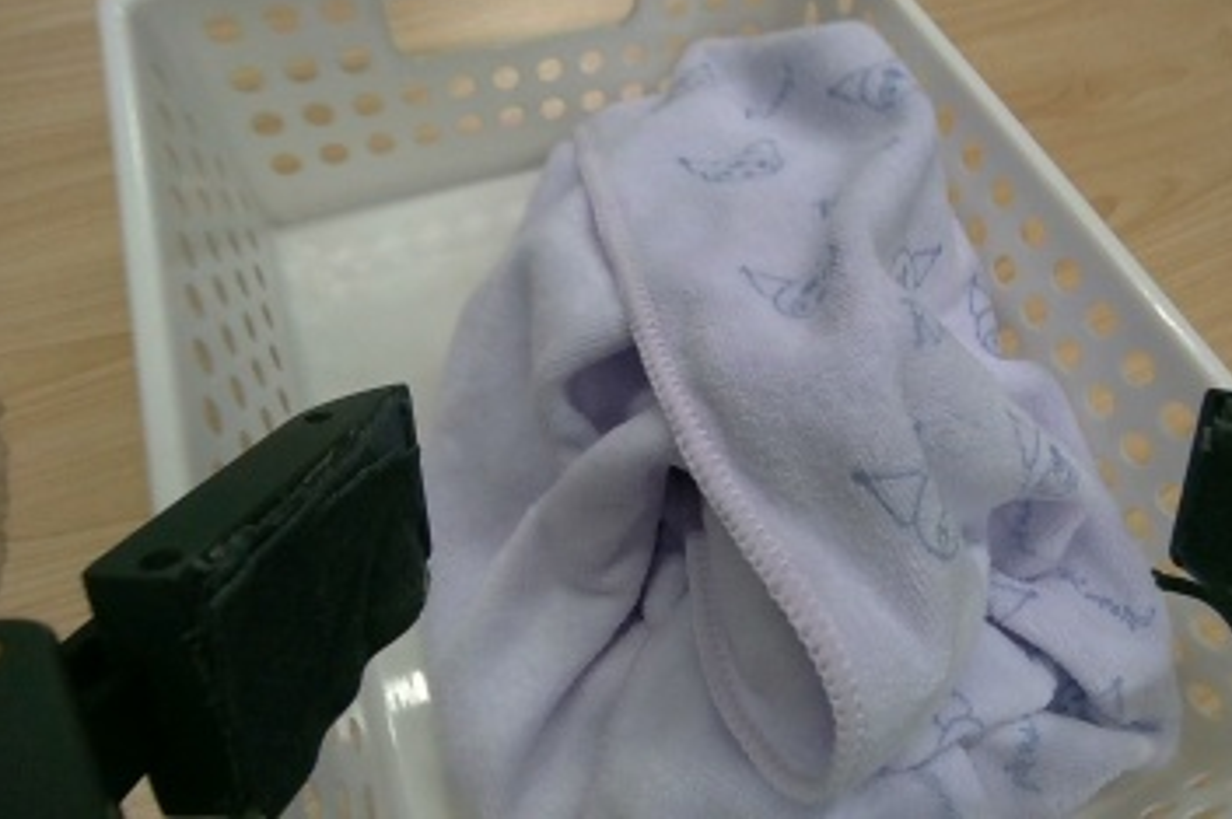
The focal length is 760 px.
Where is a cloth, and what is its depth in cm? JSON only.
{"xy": [796, 607], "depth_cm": 12.7}
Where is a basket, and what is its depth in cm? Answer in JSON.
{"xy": [330, 155], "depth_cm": 24.4}
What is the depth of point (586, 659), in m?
0.177
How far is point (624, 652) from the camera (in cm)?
18.1
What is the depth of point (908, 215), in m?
0.177
